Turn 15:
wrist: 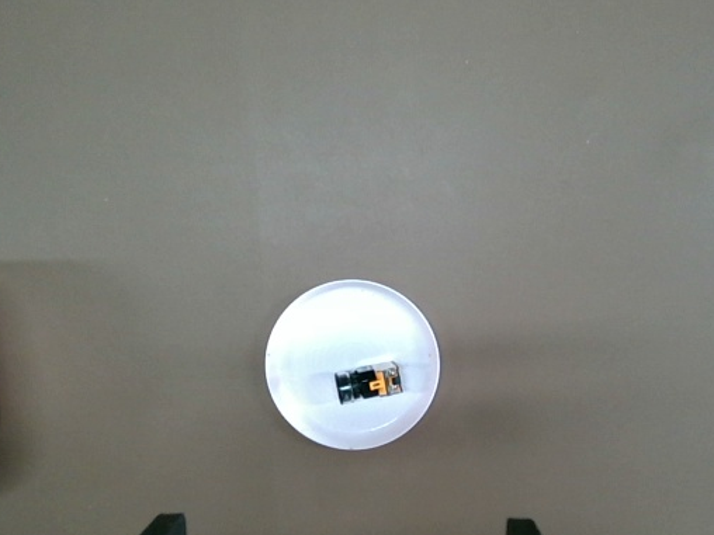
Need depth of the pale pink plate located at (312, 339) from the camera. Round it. Roughly 59 centimeters
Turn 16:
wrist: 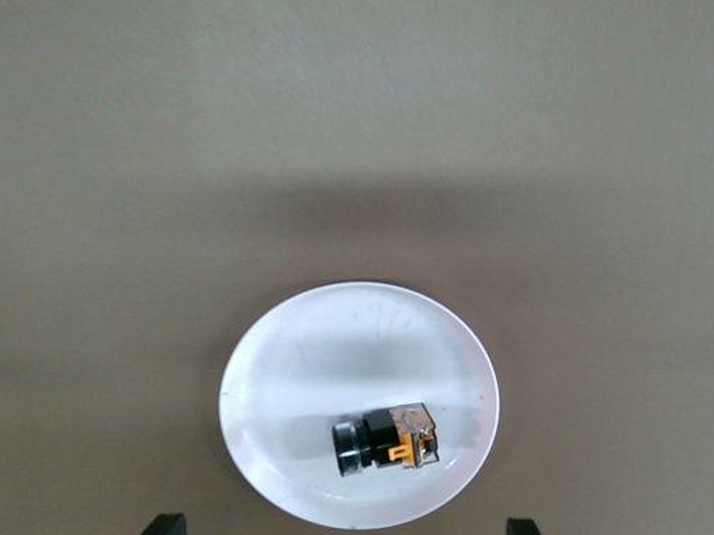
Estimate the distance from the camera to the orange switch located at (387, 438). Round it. Roughly 35 centimeters
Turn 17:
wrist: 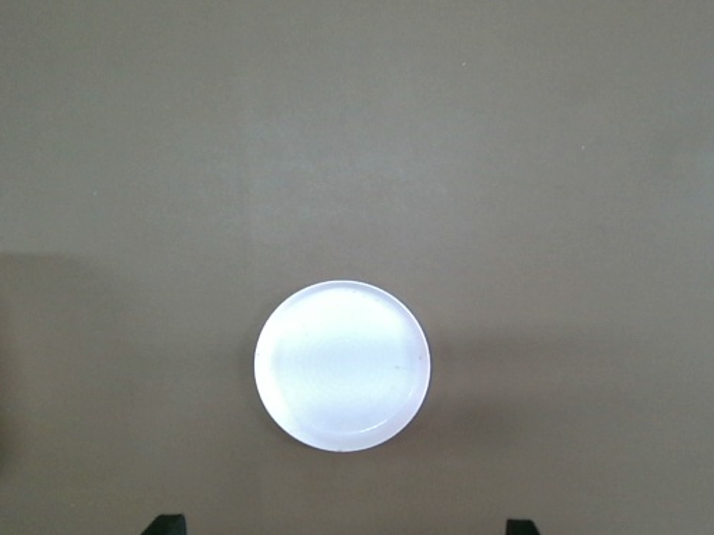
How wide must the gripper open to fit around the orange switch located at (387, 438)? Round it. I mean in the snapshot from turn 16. Roughly 4 centimeters
